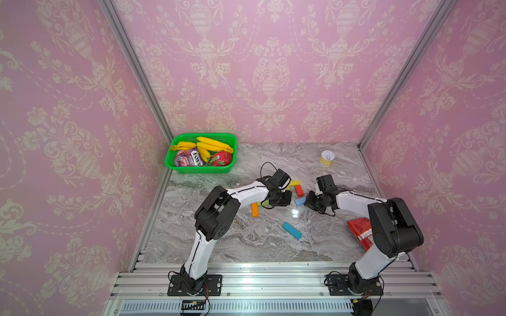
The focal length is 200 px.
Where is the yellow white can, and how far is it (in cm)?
(327, 156), 109.9 cm
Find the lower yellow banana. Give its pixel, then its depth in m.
(205, 155), 1.113 m
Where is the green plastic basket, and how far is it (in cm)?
(170, 159), 107.2 cm
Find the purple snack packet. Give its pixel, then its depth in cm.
(192, 158), 107.5 cm
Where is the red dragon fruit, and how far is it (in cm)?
(220, 158), 105.2 cm
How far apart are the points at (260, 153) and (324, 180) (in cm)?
50.0
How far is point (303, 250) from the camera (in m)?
0.838
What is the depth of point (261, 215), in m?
0.942
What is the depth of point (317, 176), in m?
1.087
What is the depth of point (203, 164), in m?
1.108
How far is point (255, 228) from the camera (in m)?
0.902
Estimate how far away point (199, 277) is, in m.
0.644
